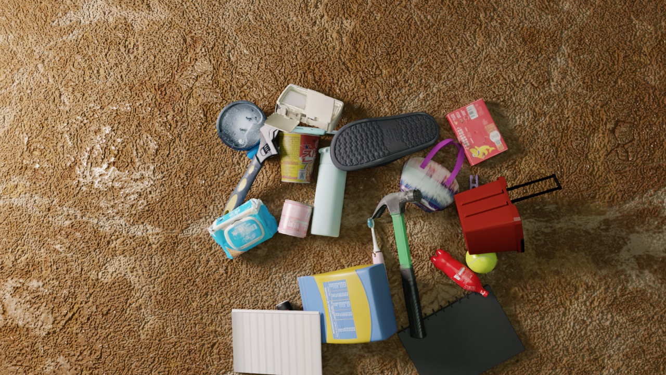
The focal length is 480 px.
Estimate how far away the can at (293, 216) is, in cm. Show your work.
Endpoints: (298, 202), (290, 235)
Real size ≈ 7.9 cm
Apparent size = √((298 − 290)² + (235 − 202)²) = 34 px
Depth = focal length × real size ÷ apparent size = 480 × 7.9 ÷ 34 = 111.5 cm
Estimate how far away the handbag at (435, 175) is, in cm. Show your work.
Endpoints: (440, 141), (440, 210)
Real size ≈ 15.6 cm
Apparent size = 210 − 141 = 69 px
Depth = focal length × real size ÷ apparent size = 480 × 15.6 ÷ 69 = 108.5 cm
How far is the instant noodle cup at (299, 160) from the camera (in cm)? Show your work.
Endpoints: (299, 133), (299, 183)
Real size ≈ 11.4 cm
Apparent size = 183 − 133 = 50 px
Depth = focal length × real size ÷ apparent size = 480 × 11.4 ÷ 50 = 109.4 cm
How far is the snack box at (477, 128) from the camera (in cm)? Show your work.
Endpoints: (463, 106), (489, 157)
Real size ≈ 13.2 cm
Apparent size = √((489 − 463)² + (157 − 106)²) = 57 px
Depth = focal length × real size ÷ apparent size = 480 × 13.2 ÷ 57 = 111.2 cm
